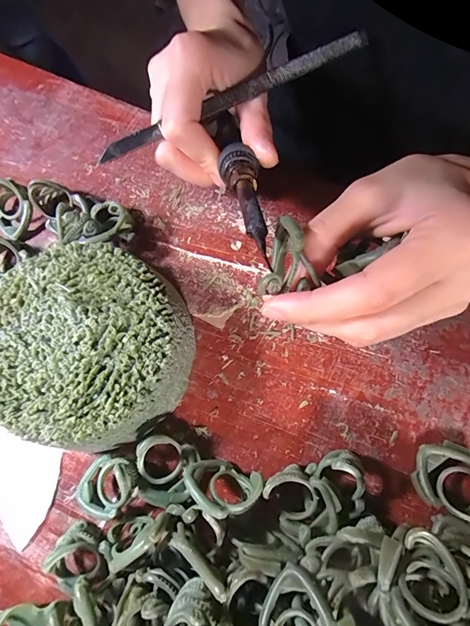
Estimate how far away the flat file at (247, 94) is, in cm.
19.4
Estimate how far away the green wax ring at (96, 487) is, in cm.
18.0
